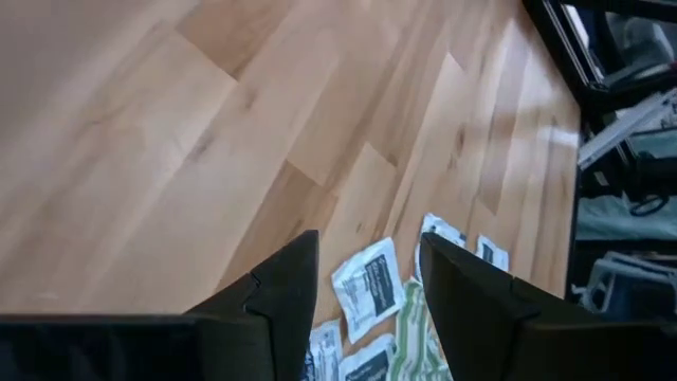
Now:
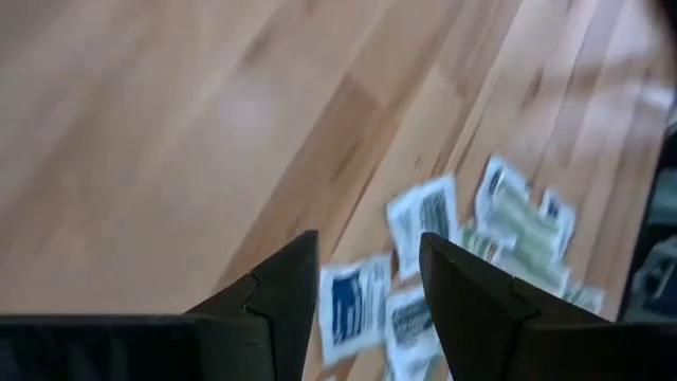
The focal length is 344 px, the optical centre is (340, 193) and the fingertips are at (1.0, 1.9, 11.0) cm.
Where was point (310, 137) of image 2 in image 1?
[255, 221]
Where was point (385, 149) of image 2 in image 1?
[326, 223]
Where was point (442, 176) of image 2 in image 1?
[381, 240]
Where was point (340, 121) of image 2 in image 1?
[282, 203]
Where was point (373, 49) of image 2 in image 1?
[309, 135]
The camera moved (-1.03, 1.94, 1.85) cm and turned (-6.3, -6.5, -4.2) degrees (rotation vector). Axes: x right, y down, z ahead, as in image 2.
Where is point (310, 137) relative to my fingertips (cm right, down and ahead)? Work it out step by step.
Same point in image 1: (255, 221)
Lens distortion: small
Without the rotation = (255, 221) rotated by (6.3, 6.5, 4.2) degrees = (295, 178)
Parallax in y = 178 − 137 = 41 px
Pixels from centre = 178 − 193 = -15 px
Depth = (focal length × move down − pixels from centre × move ahead) / parallax = (344 × 1.94 − (-15) × 1.85) / 41 = (667.36 − (-27.75)) / 41 = 695.11 / 41 = 17.0 cm
Right of the camera = (x − centre x) × depth / focal length = (310 − 340) × 17.0 / 344 = -1.5 cm
Down from the camera = (y − centre y) × depth / focal length = (137 − 193) × 17.0 / 344 = -2.8 cm
From the fingertips = (right, down, depth) − fingertips = (-1.5, -2.8, 17.0) − (1.0, 1.9, 11.0) = (-2.5, -4.7, 6.0) cm
Between the fingers? no
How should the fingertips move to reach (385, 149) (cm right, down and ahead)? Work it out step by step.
Same point in image 1: (326, 223)
Lens distortion: small
Without the rotation = (326, 223) rotated by (6.3, 6.5, 4.2) degrees = (364, 185)
Parallax in y = 185 − 149 = 36 px
Pixels from centre = 185 − 193 = -8 px
Depth = (focal length × move down − pixels from centre × move ahead) / parallax = (344 × 1.94 − (-8) × 1.85) / 36 = (667.36 − (-14.8)) / 36 = 682.16 / 36 = 18.9 cm
Right of the camera = (x − centre x) × depth / focal length = (385 − 340) × 18.9 / 344 = 2.5 cm
Down from the camera = (y − centre y) × depth / focal length = (149 − 193) × 18.9 / 344 = -2.4 cm
From the fingertips = (right, down, depth) − fingertips = (2.5, -2.4, 18.9) − (1.0, 1.9, 11.0) = (1.5, -4.3, 7.9) cm
Between the fingers? no
